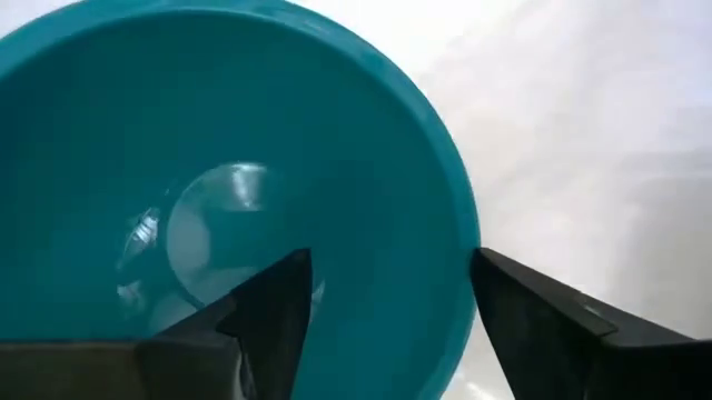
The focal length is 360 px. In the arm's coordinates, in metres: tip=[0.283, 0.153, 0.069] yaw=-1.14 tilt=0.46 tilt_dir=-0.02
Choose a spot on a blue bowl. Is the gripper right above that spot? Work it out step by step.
Blue bowl: at (224, 138)
Where the gripper would land: (366, 256)
Error right in the image ≈ -0.056 m
Error up in the image ≈ 0.046 m
Image right, in the arm's axes = (cos(yaw), sin(yaw)) = (cos(-1.14), sin(-1.14)) = (0.418, -0.909)
Image up, in the arm's axes = (-sin(yaw), cos(yaw)) = (0.909, 0.418)
Move = error right × image right + error up × image up = -0.056 × (0.418, -0.909) + 0.046 × (0.909, 0.418) = (0.018, 0.070) m
New position = tip + move = (0.283, 0.153) + (0.018, 0.070) = (0.301, 0.223) m
Distance to move = √(0.018² + 0.070²) = 0.072 m
Lined up (within 0.02 m)? 0.072 ≥ 0.02, so no
